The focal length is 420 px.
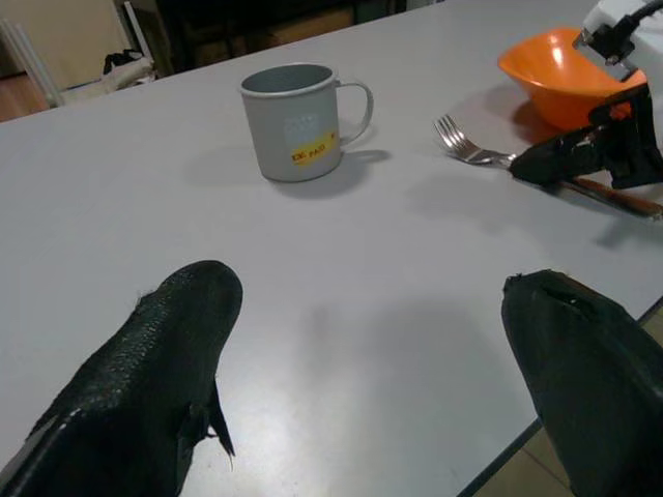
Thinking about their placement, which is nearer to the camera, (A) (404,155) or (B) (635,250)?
(B) (635,250)

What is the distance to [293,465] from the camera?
0.570 ft

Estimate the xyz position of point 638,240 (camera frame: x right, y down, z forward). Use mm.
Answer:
(184, -4, 258)

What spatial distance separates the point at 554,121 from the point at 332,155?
203mm

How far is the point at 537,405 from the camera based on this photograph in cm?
8.9

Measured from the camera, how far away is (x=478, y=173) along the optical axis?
328 millimetres

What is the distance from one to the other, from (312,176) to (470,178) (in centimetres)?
12.4

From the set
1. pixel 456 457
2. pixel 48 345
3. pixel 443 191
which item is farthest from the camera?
pixel 443 191

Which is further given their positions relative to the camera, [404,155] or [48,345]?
[404,155]

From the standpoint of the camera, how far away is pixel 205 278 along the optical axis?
0.087m

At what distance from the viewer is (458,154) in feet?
1.172

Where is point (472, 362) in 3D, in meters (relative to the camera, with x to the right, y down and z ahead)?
(0.066, 0.056, 0.203)

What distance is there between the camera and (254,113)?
0.323m

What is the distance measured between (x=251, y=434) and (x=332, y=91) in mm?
252

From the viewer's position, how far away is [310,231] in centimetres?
29.4

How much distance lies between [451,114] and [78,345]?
1.174ft

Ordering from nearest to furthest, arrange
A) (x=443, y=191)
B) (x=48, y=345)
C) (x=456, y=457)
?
(x=456, y=457) → (x=48, y=345) → (x=443, y=191)

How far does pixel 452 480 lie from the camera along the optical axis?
166mm

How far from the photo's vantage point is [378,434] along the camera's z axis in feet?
0.596

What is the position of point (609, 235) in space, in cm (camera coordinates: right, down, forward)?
(17.0, -0.8, 26.3)

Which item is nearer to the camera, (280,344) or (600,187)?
(280,344)

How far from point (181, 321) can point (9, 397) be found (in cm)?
20.4

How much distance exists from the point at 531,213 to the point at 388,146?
13.9 centimetres
